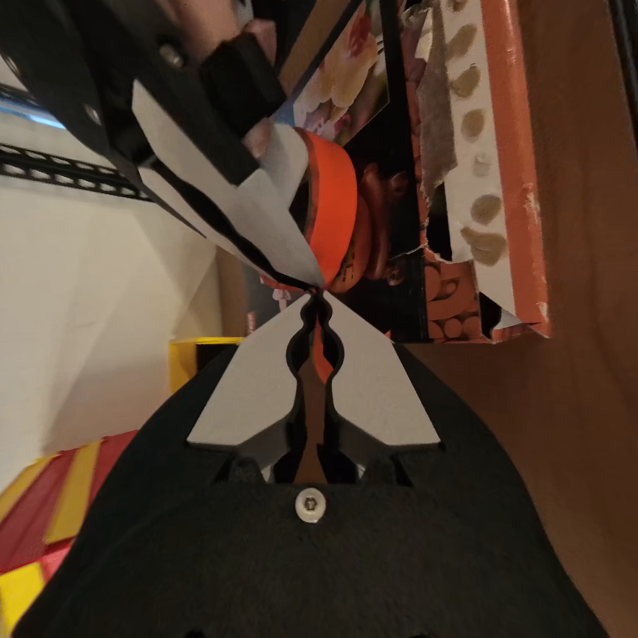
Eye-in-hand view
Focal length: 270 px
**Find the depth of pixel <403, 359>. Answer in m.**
About 0.089 metres

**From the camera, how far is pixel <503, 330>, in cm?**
About 10.3 centimetres

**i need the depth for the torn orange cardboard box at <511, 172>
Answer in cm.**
About 9.4 centimetres

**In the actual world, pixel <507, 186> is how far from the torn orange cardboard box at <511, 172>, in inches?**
About 0.2 inches

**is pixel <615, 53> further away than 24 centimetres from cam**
No

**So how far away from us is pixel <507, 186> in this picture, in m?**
About 0.095 metres

